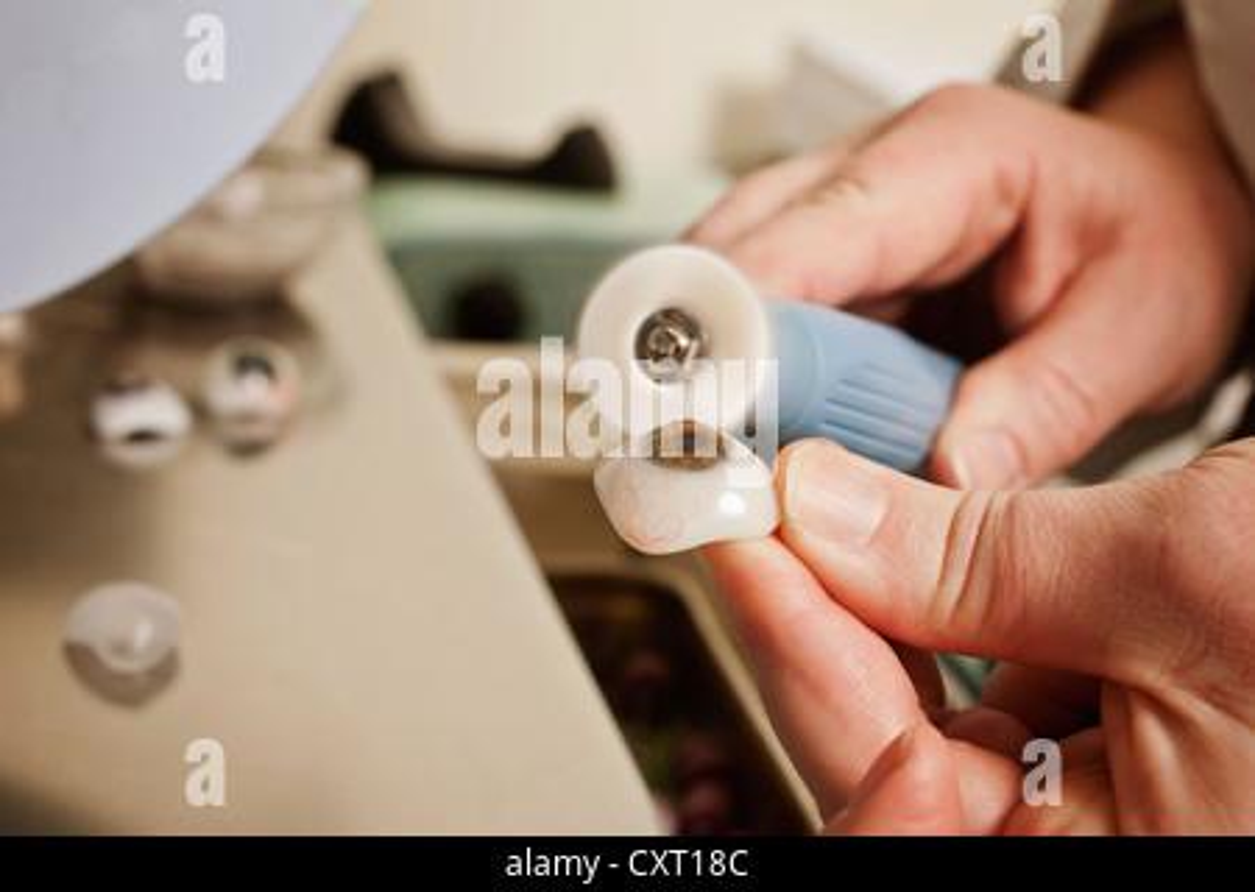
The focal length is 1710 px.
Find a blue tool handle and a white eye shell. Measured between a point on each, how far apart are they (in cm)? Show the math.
Blue tool handle: at (860, 383), depth ≈ 26.7 cm
White eye shell: at (687, 497), depth ≈ 22.8 cm
Offset in the image plane ≈ 3.3 cm
Depth offset = 26.7 - 22.8 = 3.9 cm
Total distance = √(offset in the image plane² + depth offset²) = √(3.3² + 3.9²) = 5.1 cm
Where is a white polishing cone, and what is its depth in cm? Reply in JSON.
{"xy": [704, 305], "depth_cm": 23.8}
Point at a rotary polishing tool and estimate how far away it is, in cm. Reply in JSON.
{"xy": [759, 360], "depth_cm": 24.0}
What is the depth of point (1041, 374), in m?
0.312
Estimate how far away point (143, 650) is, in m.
0.296
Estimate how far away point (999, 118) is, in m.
0.324
